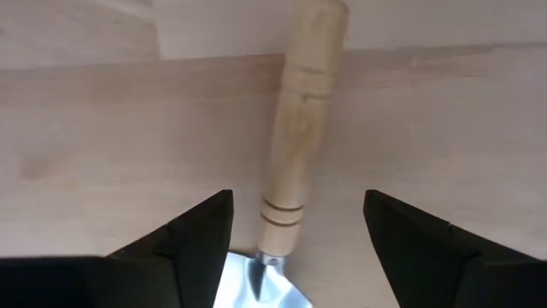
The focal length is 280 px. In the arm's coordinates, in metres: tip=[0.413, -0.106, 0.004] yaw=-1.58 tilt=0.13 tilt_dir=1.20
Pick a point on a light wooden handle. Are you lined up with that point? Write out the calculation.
Light wooden handle: pixel (298, 128)
Where the gripper would land: (301, 204)
Gap right in the image ≈ -0.002 m
Gap up in the image ≈ 0.032 m
Image right, in the arm's axes = (cos(yaw), sin(yaw)) = (cos(-1.58), sin(-1.58)) = (-0.009, -1.000)
Image up, in the arm's axes = (-sin(yaw), cos(yaw)) = (1.000, -0.009)
Move = gap right × image right + gap up × image up = -0.002 × (-0.009, -1.000) + 0.032 × (1.000, -0.009) = (0.032, 0.002) m
Target = tip + move = (0.413, -0.106) + (0.032, 0.002) = (0.445, -0.104) m
Length of the move = √(0.032² + 0.002²) = 0.032 m
Lined up (within 0.02 m)? 0.032 ≥ 0.02, so no
